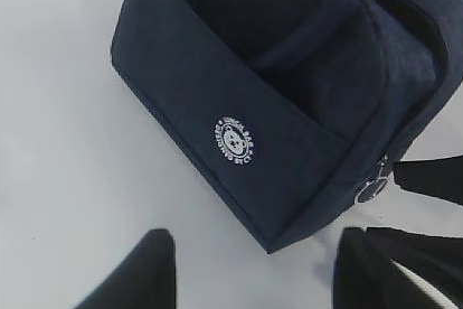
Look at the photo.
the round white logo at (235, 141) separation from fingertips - 245 mm
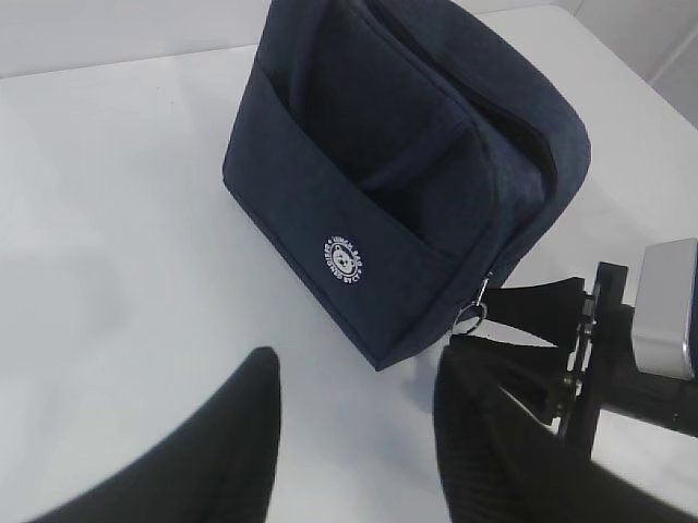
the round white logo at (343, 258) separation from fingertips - 239 mm
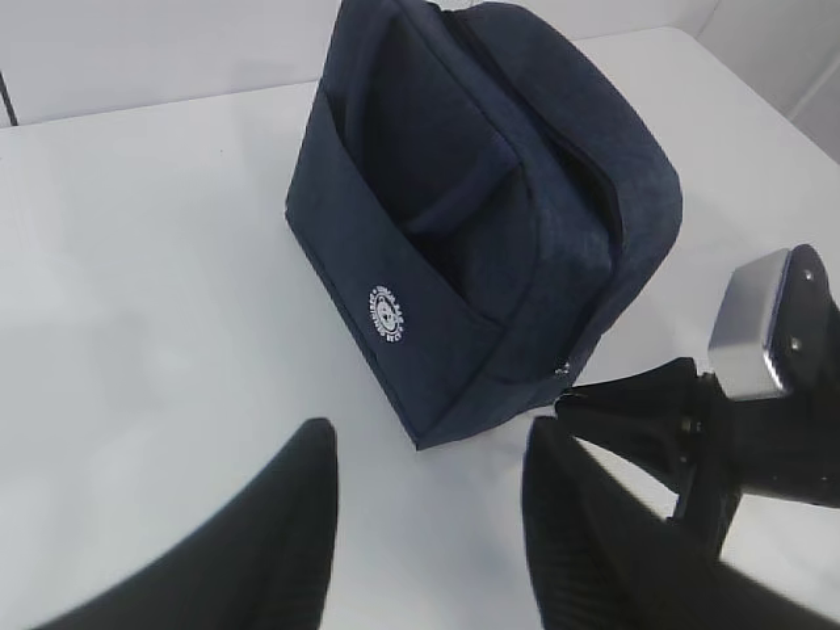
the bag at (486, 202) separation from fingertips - 191 mm
